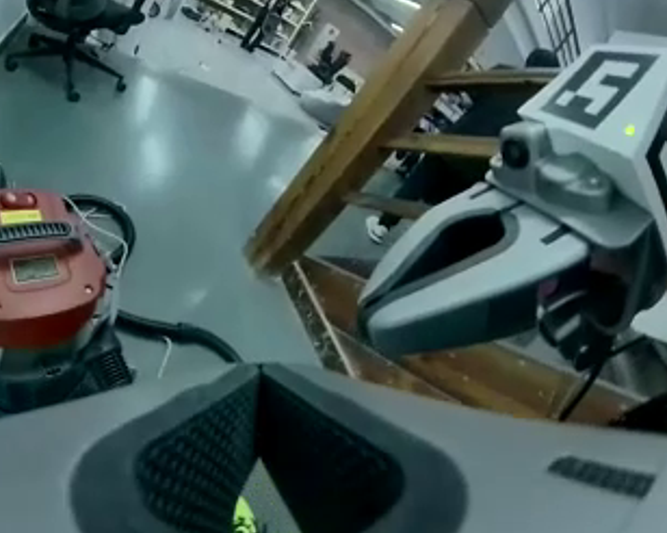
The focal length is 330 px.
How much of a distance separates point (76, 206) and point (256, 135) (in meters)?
1.62

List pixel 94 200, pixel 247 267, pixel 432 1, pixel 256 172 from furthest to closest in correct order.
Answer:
1. pixel 256 172
2. pixel 247 267
3. pixel 94 200
4. pixel 432 1

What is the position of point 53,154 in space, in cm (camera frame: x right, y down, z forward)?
(-103.7, -39.2, 88.6)

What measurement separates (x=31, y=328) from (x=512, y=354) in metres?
0.97

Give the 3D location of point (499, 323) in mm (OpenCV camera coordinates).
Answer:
(71, 26, 141)

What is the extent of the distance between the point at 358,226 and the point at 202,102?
4.696 ft

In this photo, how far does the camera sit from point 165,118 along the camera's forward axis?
156.2 centimetres

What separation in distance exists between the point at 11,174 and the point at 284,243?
100.2 cm

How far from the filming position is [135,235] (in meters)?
0.95

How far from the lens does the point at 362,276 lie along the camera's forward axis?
1.21 meters

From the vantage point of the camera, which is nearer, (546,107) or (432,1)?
(546,107)

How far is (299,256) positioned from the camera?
1.28 meters

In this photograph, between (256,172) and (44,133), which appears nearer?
(44,133)

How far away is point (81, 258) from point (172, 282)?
2.063 feet

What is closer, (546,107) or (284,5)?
(546,107)

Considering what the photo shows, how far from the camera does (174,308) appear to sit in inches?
36.25

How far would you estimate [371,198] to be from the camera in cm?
101.4

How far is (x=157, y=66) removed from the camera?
1937 mm

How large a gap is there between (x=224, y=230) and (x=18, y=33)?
181.5cm

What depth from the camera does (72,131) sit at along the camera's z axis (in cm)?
102.0

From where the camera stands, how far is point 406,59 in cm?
83.1

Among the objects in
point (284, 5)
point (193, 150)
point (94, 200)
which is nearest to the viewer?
point (94, 200)

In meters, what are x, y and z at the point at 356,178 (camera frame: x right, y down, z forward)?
(0.079, -0.278, 1.038)
